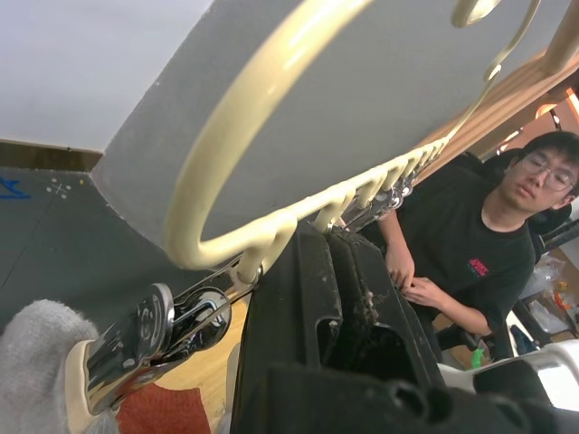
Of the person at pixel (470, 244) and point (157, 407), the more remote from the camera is the person at pixel (470, 244).
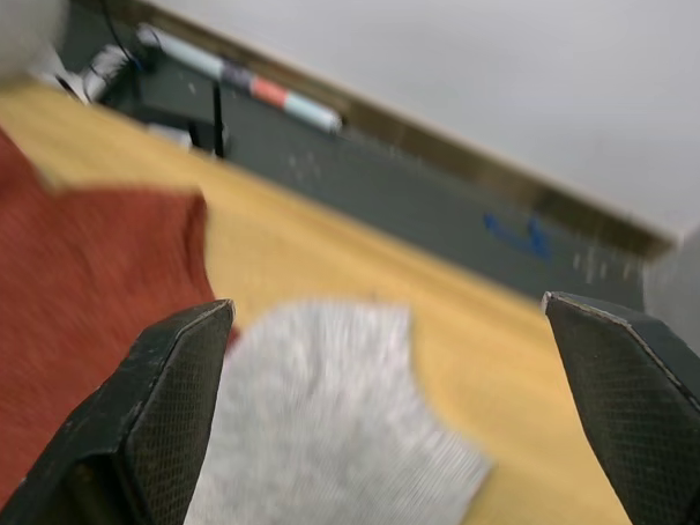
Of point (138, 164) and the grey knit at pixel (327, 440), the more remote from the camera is point (138, 164).
